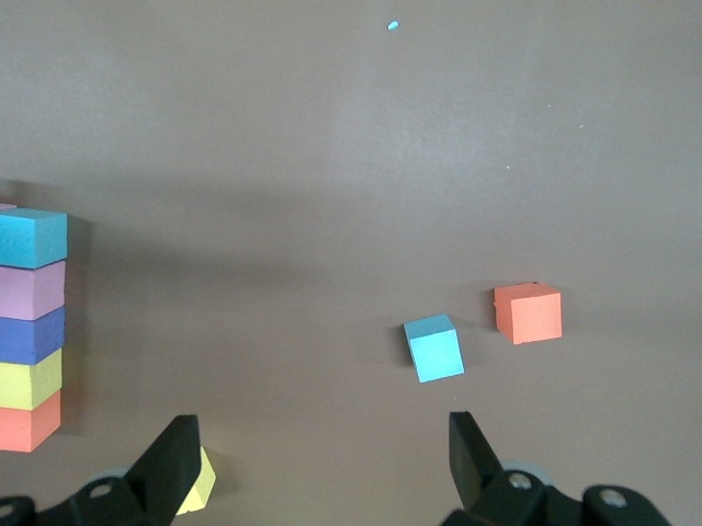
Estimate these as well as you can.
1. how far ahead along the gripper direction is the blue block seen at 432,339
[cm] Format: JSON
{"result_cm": 35.4}
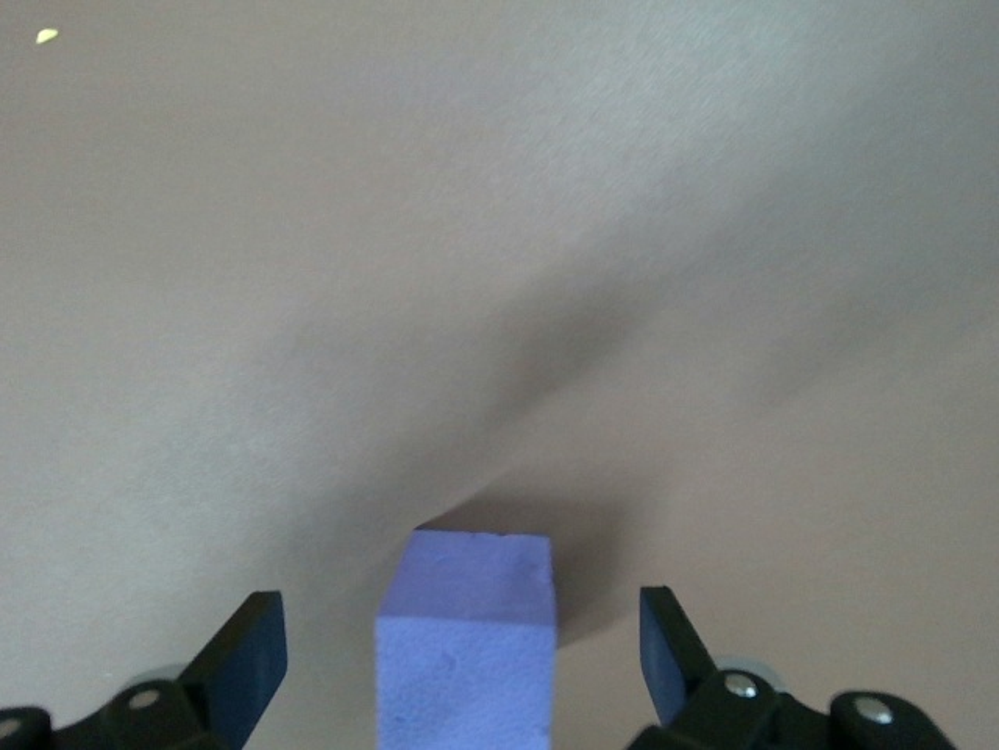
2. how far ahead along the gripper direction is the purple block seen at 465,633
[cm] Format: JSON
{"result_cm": 3.0}
